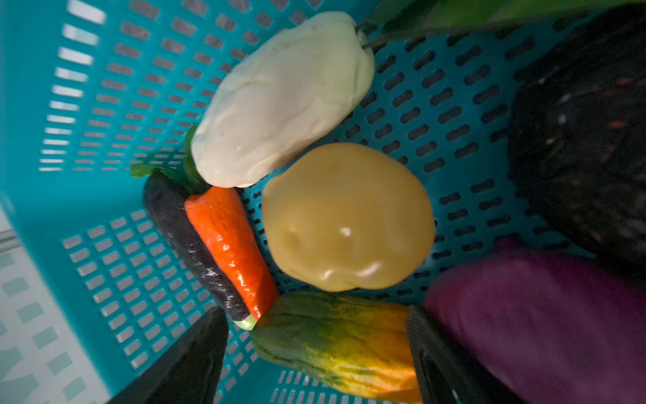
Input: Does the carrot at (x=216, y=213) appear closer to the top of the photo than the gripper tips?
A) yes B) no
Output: A
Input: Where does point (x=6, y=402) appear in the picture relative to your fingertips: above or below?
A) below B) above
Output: A
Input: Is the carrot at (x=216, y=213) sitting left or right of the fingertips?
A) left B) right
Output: A
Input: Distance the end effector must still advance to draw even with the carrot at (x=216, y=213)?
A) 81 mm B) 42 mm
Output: A
